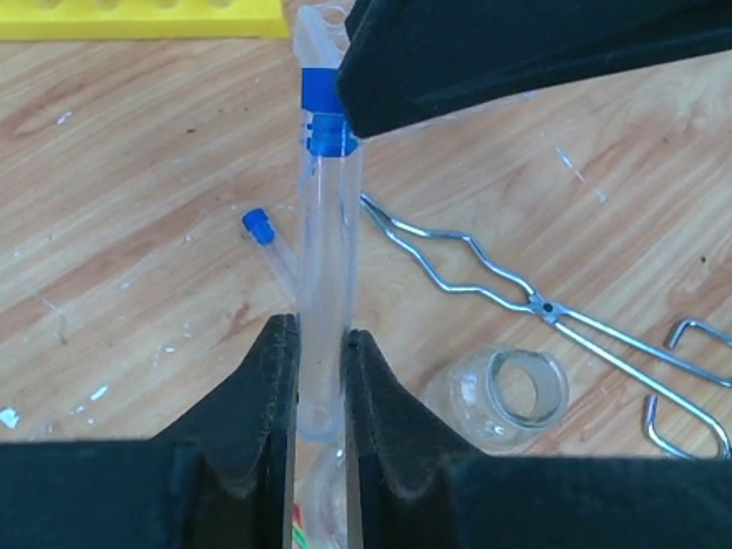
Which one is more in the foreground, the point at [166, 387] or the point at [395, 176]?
Pretty sure it's the point at [166, 387].

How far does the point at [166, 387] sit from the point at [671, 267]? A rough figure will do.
That's roughly 11 in.

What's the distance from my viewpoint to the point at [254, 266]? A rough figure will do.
13 in or so.

